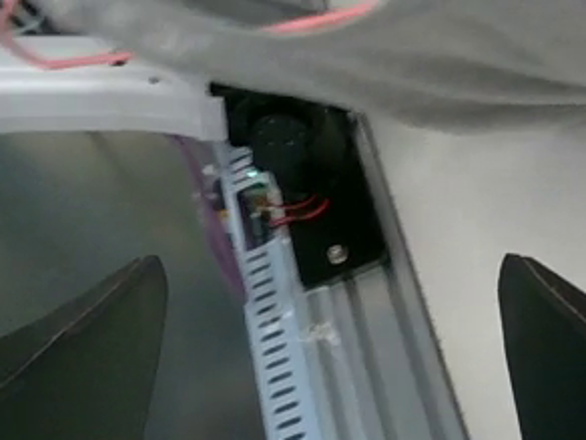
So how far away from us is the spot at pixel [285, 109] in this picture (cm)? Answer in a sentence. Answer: The spot at pixel [285, 109] has a depth from the camera of 50.0 centimeters.
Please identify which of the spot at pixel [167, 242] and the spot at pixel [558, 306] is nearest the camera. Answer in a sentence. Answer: From the camera's viewpoint, the closer of the spot at pixel [167, 242] and the spot at pixel [558, 306] is the spot at pixel [558, 306].
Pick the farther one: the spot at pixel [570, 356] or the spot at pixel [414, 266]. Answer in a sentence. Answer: Of the spot at pixel [570, 356] and the spot at pixel [414, 266], the camera is farther from the spot at pixel [414, 266].
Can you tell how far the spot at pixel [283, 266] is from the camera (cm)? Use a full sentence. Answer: The distance from the camera to the spot at pixel [283, 266] comes out to 59.7 centimeters.
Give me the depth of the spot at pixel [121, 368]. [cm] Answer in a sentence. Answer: The image puts the spot at pixel [121, 368] at a depth of 12.6 centimeters.
